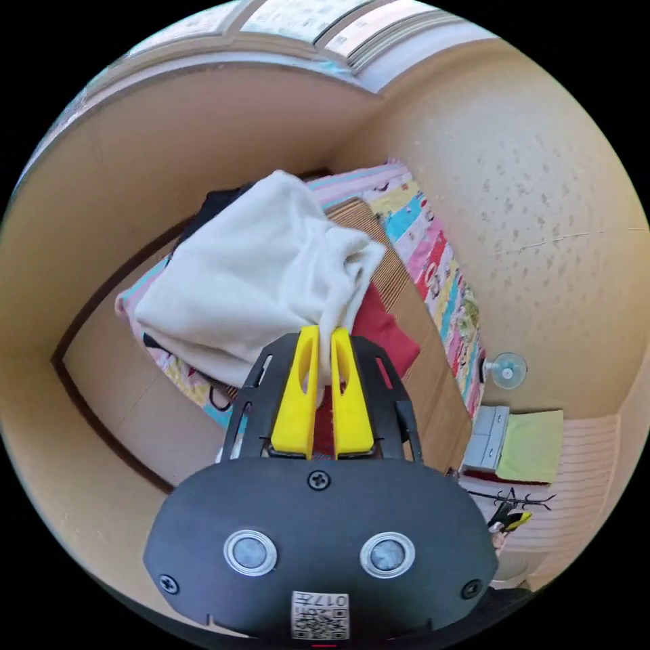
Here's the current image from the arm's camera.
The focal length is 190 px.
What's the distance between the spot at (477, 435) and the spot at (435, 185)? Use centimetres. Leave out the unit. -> 303.8
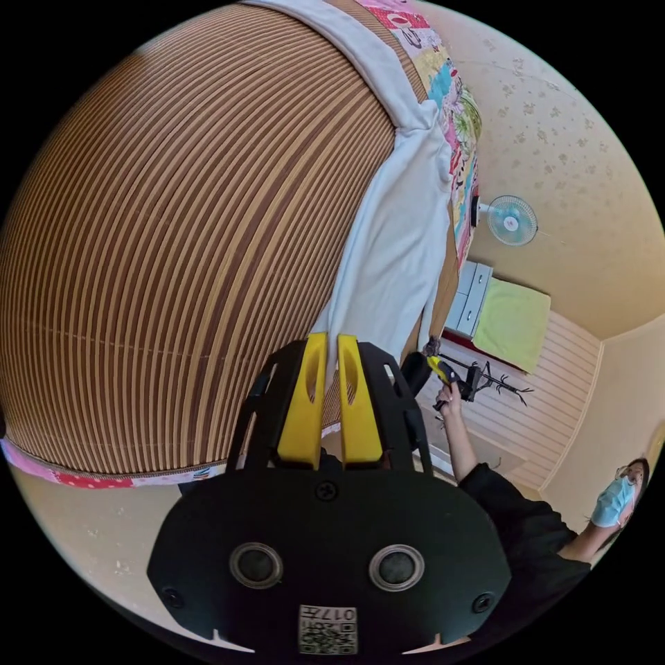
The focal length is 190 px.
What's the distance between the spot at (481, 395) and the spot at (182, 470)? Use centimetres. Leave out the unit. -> 295.3
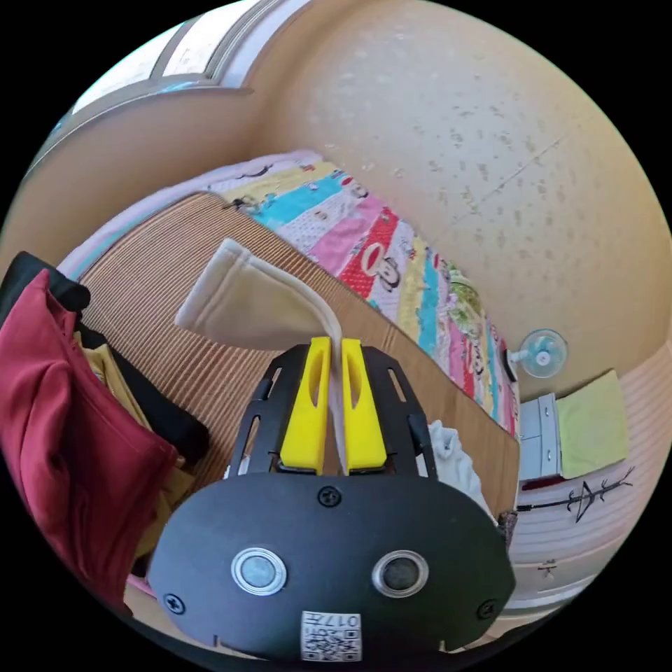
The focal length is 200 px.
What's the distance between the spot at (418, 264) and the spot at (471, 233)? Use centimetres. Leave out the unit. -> 49.5
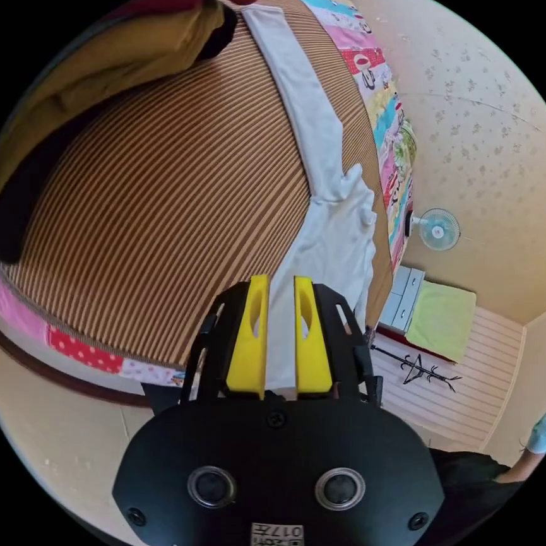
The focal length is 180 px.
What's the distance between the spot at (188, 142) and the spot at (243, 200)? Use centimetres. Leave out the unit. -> 11.7
